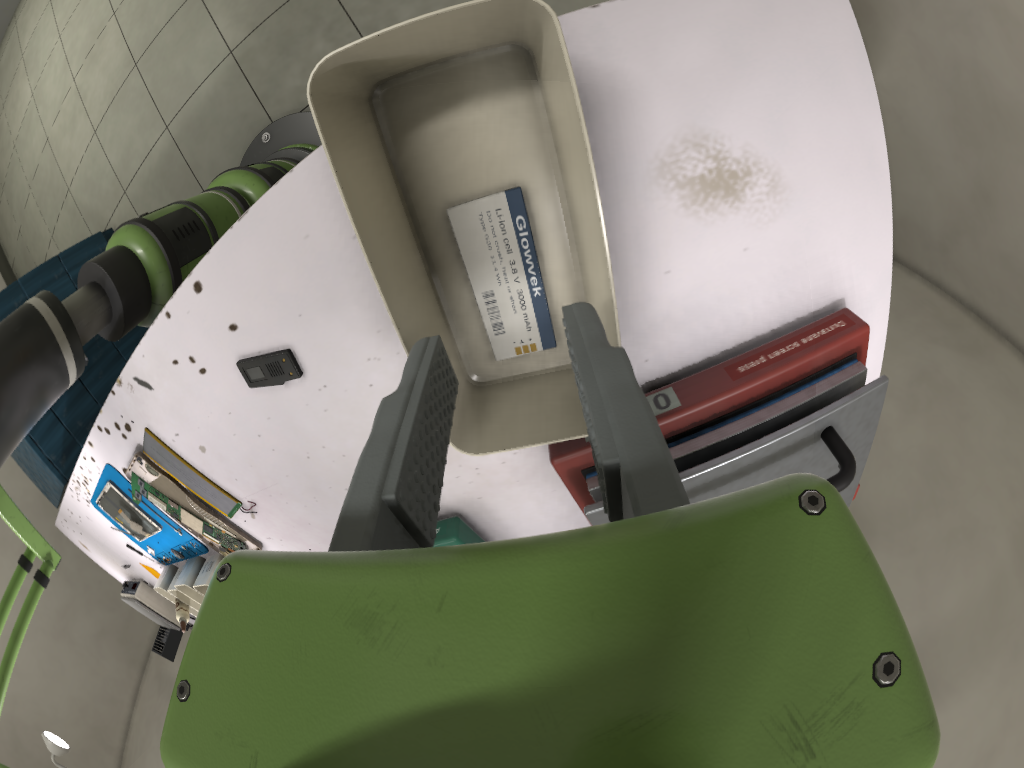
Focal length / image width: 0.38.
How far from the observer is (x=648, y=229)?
17.7 centimetres

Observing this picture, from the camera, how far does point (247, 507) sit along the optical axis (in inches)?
12.69

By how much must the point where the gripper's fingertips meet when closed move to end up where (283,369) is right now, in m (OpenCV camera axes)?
(-0.144, 0.011, 0.073)

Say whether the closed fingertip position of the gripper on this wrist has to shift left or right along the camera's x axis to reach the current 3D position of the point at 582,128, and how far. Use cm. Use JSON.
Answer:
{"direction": "right", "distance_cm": 2.4}

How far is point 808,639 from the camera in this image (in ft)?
0.084

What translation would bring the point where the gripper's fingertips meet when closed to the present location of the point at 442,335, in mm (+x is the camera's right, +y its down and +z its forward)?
(-34, -5, 49)

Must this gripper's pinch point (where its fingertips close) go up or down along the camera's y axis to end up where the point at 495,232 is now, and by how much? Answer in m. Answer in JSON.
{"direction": "up", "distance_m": 0.051}

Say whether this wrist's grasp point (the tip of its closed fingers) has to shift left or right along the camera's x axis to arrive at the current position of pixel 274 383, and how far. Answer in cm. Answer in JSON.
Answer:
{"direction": "left", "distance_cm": 15.7}

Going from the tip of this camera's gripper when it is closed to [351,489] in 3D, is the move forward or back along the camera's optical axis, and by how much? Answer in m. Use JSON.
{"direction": "back", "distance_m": 0.065}

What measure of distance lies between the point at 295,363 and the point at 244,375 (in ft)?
0.151

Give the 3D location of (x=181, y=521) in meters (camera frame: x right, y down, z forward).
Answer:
(-0.417, 0.173, 0.340)

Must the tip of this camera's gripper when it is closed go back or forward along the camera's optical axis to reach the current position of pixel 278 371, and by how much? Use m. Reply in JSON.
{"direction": "forward", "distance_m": 0.074}

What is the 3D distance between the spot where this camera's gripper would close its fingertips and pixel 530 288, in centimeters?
5.4

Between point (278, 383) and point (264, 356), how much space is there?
22 mm

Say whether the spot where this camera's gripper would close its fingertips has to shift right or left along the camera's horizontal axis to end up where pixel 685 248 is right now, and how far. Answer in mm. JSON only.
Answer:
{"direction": "right", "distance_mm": 93}

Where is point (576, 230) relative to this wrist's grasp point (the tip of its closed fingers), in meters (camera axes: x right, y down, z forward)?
(0.032, -0.052, 0.025)

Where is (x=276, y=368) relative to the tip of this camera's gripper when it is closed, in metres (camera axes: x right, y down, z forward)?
(-0.150, 0.010, 0.074)

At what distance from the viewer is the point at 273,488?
11.79 inches

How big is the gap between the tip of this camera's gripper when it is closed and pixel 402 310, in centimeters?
4.4

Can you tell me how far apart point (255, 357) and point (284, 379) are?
0.084 feet
